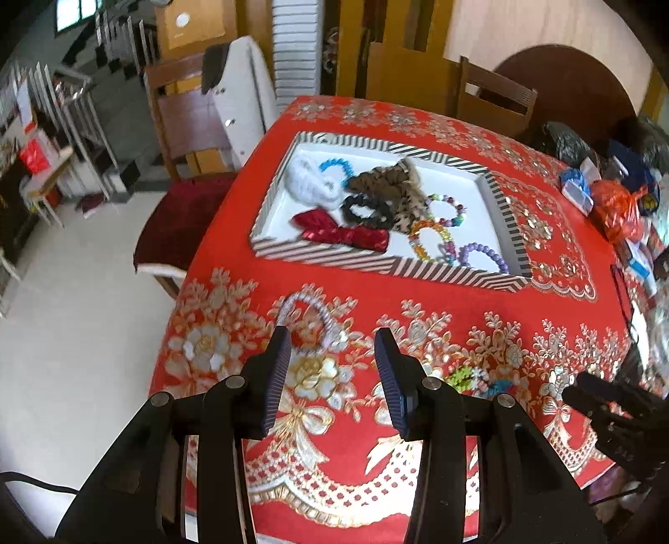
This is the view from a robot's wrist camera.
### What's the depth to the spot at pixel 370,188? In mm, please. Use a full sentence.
From the lens, the spot at pixel 370,188 is about 322 millimetres away.

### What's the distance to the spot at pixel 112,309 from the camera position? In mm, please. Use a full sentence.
From the lens, the spot at pixel 112,309 is about 980 millimetres away.

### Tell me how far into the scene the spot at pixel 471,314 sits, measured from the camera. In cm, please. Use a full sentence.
The distance between the lens and the spot at pixel 471,314 is 25.6 centimetres.

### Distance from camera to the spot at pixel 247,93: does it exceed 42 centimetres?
yep

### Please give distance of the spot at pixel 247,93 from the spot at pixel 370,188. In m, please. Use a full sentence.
As the crow flies, the spot at pixel 247,93 to the spot at pixel 370,188 is 0.670 metres.

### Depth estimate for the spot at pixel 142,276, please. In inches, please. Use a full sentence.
From the viewpoint of this photo, the spot at pixel 142,276 is 43.1 inches away.

